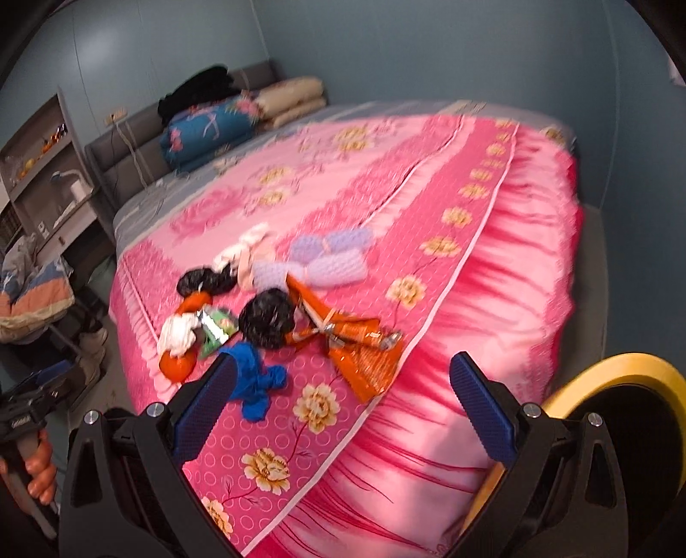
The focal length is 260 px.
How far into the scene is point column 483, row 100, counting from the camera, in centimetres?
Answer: 111
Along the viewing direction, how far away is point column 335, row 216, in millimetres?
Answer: 485
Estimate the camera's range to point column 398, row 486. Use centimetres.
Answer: 16
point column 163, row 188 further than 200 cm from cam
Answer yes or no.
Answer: No
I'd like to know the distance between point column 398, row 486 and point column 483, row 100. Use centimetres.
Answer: 171
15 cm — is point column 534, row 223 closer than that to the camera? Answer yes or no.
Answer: No
